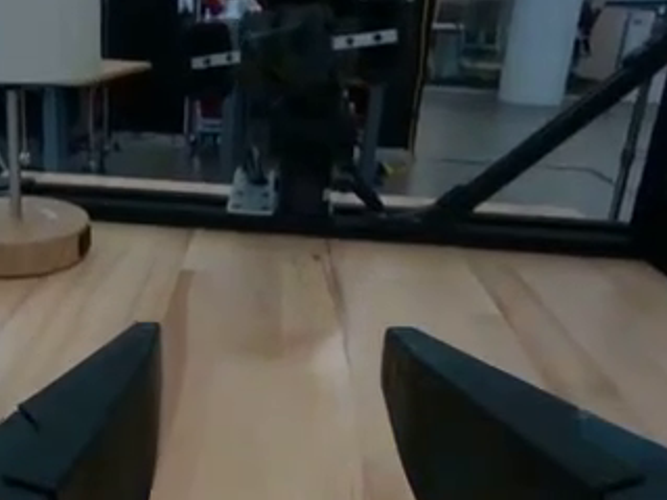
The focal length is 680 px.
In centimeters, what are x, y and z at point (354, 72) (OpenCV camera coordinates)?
(1.5, -14.0, 54.3)

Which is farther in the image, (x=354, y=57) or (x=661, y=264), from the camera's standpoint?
(x=661, y=264)

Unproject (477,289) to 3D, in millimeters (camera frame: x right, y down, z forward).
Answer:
(127, 36, 651)

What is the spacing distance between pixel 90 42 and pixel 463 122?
4.320m

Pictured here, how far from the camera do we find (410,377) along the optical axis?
0.099 metres

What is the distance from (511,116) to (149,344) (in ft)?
16.023

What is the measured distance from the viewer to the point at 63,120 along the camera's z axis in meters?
2.739

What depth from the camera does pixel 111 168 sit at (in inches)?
133.21

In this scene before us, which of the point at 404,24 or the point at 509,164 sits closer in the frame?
the point at 404,24

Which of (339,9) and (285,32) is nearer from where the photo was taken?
(285,32)

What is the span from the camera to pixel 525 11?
14.651 ft

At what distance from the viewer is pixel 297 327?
0.535 meters

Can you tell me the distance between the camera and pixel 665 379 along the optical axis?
1.735 ft

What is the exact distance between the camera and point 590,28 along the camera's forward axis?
4576 millimetres

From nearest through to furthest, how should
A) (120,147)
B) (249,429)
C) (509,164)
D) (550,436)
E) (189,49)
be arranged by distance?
(550,436)
(249,429)
(189,49)
(509,164)
(120,147)

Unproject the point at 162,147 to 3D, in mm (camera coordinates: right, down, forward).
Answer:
(-966, -577, 3705)

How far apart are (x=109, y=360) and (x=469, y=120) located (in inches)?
187.95

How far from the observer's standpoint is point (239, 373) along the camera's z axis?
46.1cm

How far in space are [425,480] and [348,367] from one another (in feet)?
1.303

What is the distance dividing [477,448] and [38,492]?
49 mm

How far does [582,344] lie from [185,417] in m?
0.324

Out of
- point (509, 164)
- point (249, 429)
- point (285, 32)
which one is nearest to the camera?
point (249, 429)

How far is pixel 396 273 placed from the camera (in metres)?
0.668
